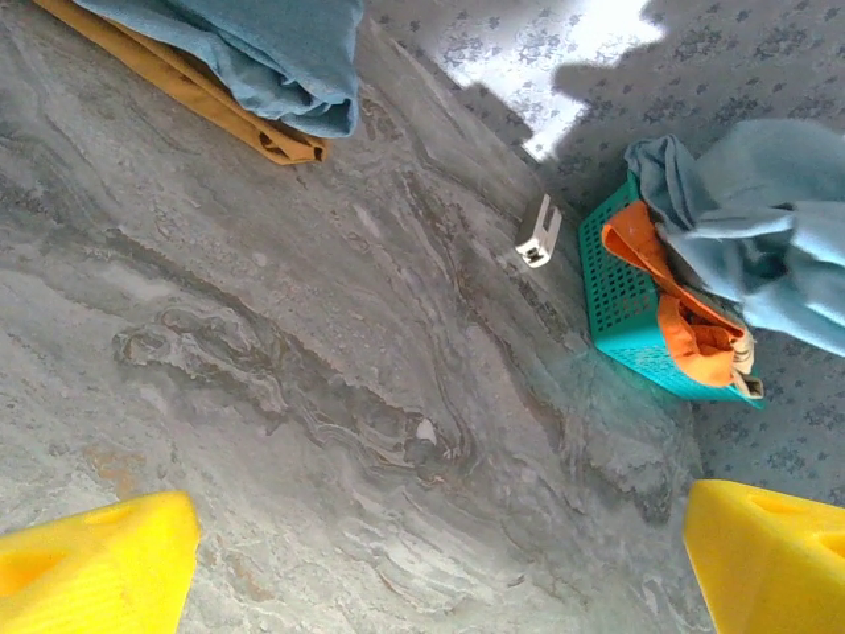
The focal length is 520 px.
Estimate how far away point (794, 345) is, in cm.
83.7
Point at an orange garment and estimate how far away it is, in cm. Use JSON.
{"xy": [700, 336], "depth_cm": 55.0}
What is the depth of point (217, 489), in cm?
28.0
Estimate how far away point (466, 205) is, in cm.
55.1
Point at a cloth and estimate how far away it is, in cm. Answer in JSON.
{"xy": [165, 66], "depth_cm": 31.7}
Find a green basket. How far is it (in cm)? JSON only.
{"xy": [623, 296], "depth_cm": 61.5}
